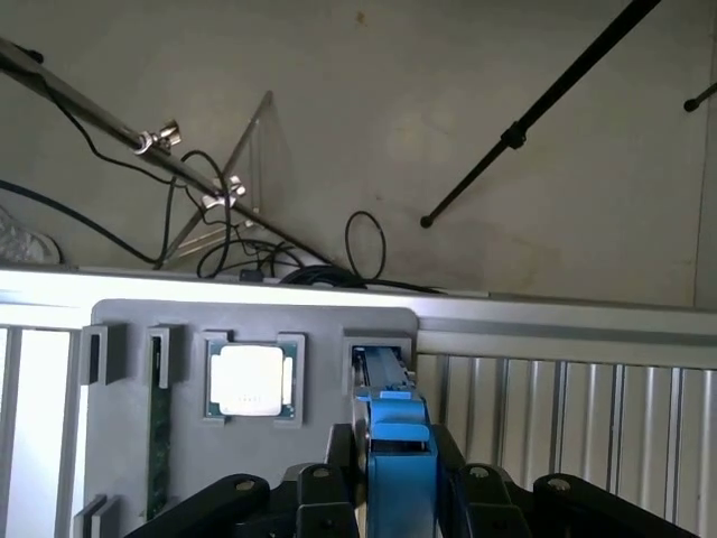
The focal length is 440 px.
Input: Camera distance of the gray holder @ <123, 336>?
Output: 11 inches
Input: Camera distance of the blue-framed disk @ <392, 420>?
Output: 5 inches
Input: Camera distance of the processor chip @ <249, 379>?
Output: 10 inches
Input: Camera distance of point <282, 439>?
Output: 11 inches
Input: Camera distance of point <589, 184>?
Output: 46 inches
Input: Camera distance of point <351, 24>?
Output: 45 inches
